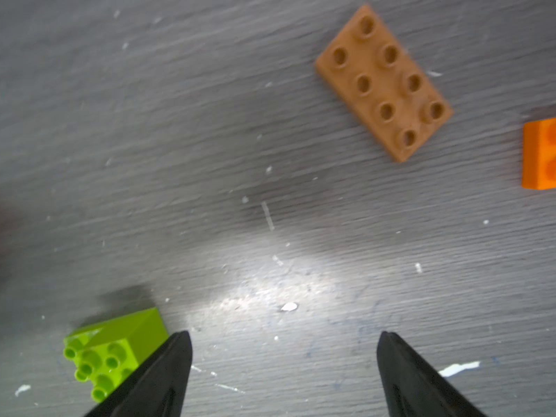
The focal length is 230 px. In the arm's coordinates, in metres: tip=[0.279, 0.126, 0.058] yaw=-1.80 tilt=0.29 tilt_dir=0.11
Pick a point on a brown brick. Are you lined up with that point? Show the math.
Brown brick: at (382, 83)
Where the gripper would land: (301, 284)
Error right in the image ~ 0.037 m
Error up in the image ~ 0.101 m
Image right, in the arm's axes = (cos(yaw), sin(yaw)) = (cos(-1.80), sin(-1.80)) = (-0.227, -0.974)
Image up, in the arm's axes = (-sin(yaw), cos(yaw)) = (0.974, -0.227)
Move = error right * image right + error up * image up = 0.037 * (-0.227, -0.974) + 0.101 * (0.974, -0.227) = (0.090, -0.059) m
New position = tip + move = (0.279, 0.126) + (0.090, -0.059) = (0.369, 0.067) m
Distance to move = sqrt(0.090**2 + (-0.059)**2) = 0.108 m
Lined up (within 0.02 m)? 0.108 >= 0.02, so no
